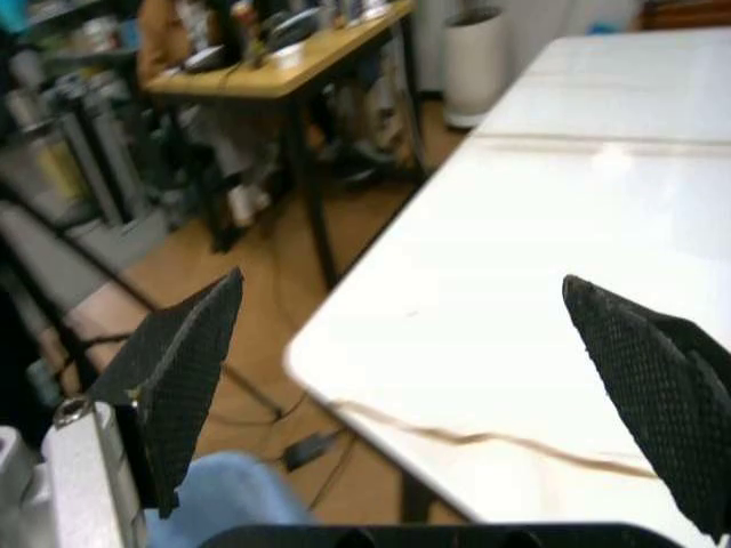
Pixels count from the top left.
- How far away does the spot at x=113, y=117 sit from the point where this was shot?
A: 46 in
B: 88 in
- B
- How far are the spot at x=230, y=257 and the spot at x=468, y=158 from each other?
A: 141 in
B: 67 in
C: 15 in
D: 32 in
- B
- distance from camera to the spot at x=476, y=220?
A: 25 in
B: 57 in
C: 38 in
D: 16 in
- D
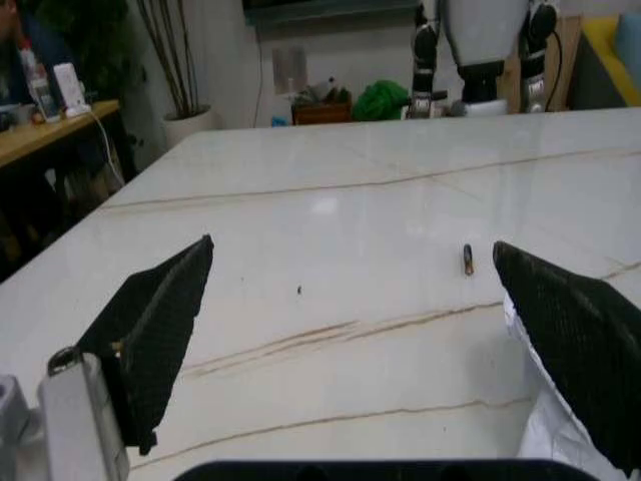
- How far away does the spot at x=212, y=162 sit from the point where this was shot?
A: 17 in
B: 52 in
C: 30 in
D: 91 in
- C
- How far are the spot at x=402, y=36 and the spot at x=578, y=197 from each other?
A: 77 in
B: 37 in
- A
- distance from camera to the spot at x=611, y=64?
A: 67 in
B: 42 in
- A
